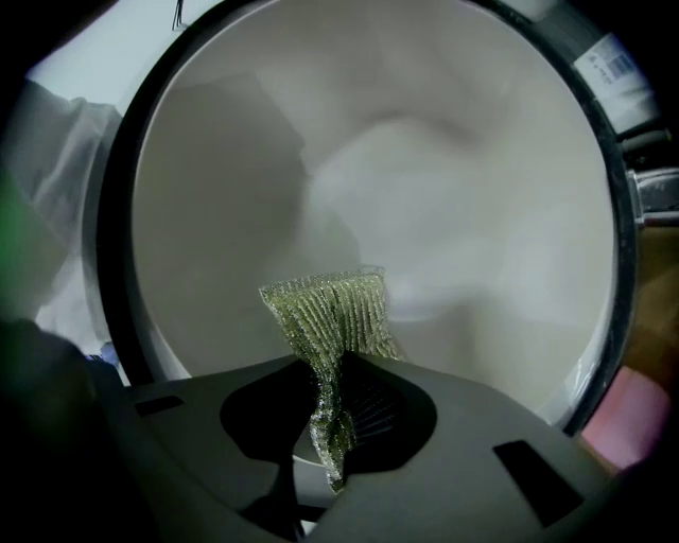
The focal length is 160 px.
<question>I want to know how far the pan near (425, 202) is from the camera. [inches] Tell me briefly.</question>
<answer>The depth is 4.4 in.</answer>
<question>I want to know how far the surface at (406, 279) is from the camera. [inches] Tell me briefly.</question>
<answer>The depth is 4.6 in.</answer>
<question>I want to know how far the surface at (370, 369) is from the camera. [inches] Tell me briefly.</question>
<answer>The depth is 2.9 in.</answer>
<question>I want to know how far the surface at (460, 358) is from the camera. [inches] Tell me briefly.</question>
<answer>The depth is 4.8 in.</answer>
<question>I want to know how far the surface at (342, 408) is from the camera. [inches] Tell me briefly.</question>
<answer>The depth is 3.5 in.</answer>
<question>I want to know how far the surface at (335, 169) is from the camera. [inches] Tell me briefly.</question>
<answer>The depth is 4.5 in.</answer>
